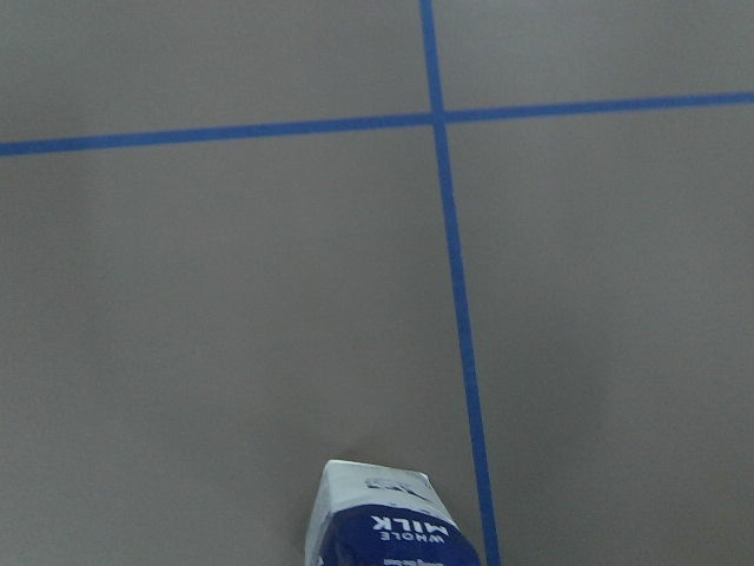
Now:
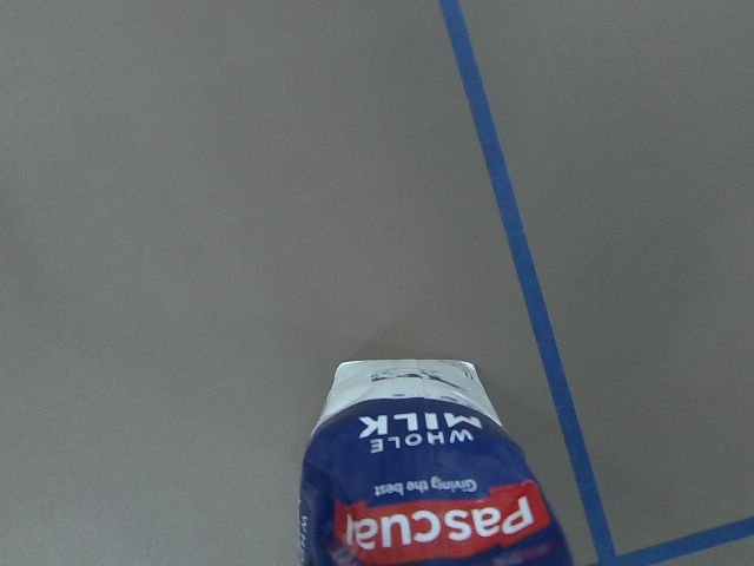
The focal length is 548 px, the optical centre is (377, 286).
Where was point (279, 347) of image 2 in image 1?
[279, 442]
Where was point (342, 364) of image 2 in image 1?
[326, 462]
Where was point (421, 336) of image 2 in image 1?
[389, 447]
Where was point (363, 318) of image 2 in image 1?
[347, 428]
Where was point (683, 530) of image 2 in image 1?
out of view
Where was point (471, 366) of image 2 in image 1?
[426, 476]
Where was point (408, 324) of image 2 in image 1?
[380, 437]
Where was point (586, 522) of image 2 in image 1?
out of view
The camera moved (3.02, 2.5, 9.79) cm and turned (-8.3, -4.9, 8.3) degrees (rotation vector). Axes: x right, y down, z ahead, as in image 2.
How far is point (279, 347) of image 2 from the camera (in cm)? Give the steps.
Match in image 1: (279, 442)
Lens distortion: small
Corrected for the turn = (279, 442) rotated by (8.3, 4.9, -8.3) degrees = (346, 367)
Shift in x = 346 - 279 = 67 px
Pixels from centre = 346 - 377 = -31 px
Depth = (focal length · move right - pixels from centre · move ahead) / shift = (548 · 3.02 - (-31) · 9.79) / 67 = (1654.96 - (-303.49)) / 67 = 1958.45 / 67 = 29.2 cm
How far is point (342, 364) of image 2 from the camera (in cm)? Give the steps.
Match in image 1: (326, 462)
Lens distortion: small
Corrected for the turn = (326, 462) rotated by (8.3, 4.9, -8.3) degrees = (393, 380)
Shift in x = 393 - 342 = 51 px
Pixels from centre = 393 - 377 = 16 px
Depth = (focal length · move right - pixels from centre · move ahead) / shift = (548 · 3.02 - 16 · 9.79) / 51 = (1654.96 - 156.64) / 51 = 1498.32 / 51 = 29.4 cm
